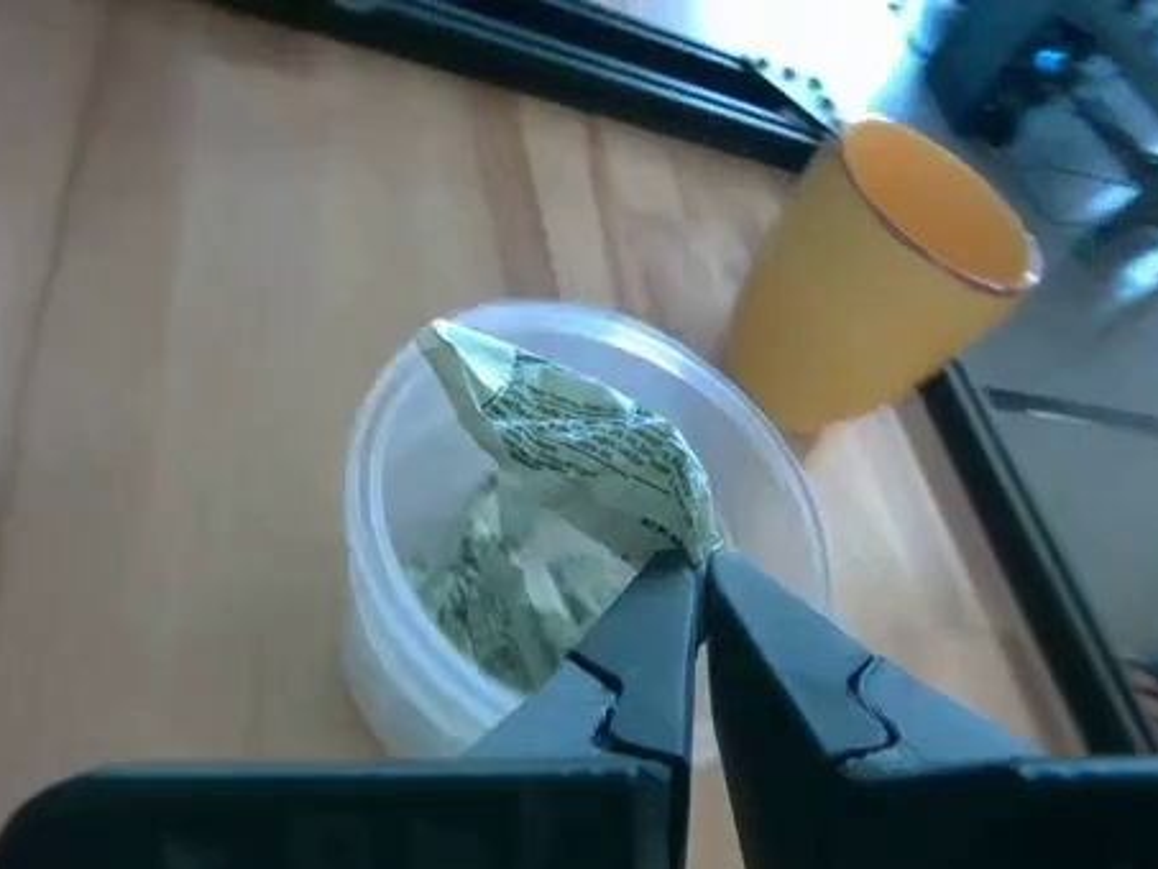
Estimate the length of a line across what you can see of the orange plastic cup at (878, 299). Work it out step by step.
True size ≈ 7.7 cm
Opposite edges: (786, 207), (941, 362)
Apparent size = √((941 - 786)² + (362 - 207)²) = 219 px
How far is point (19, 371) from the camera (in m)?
0.22
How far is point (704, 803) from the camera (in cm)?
23.6
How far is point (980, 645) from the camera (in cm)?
32.3
